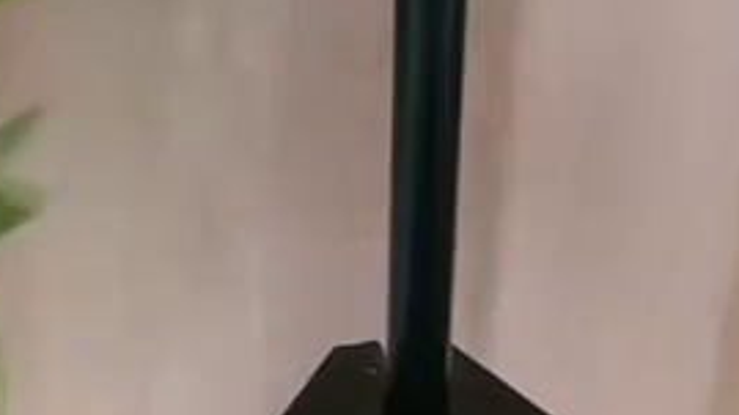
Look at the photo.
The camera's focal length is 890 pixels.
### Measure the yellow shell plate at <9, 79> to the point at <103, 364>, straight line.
I don't see a yellow shell plate.

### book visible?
nope

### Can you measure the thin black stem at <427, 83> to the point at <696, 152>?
Roughly 11.7 cm.

